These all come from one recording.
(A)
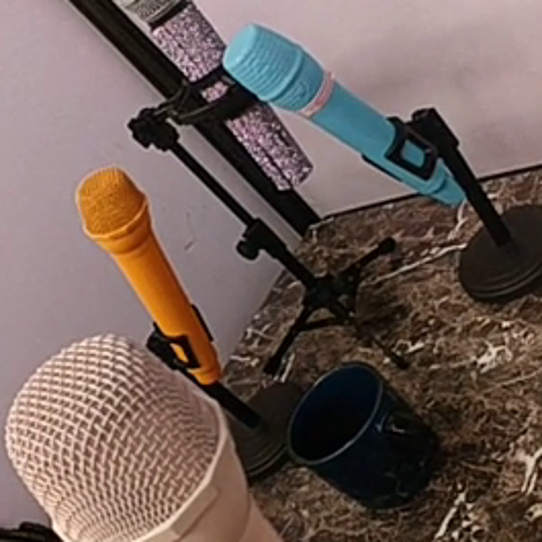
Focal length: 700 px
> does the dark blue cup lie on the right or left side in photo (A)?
right
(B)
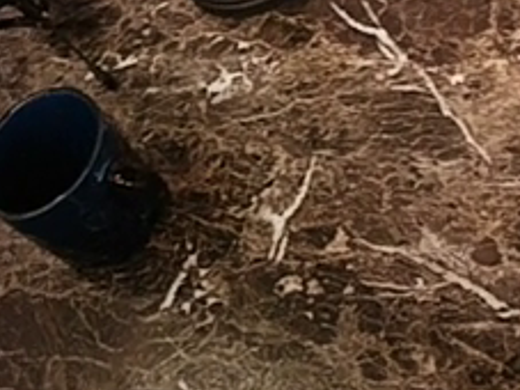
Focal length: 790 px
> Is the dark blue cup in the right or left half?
left
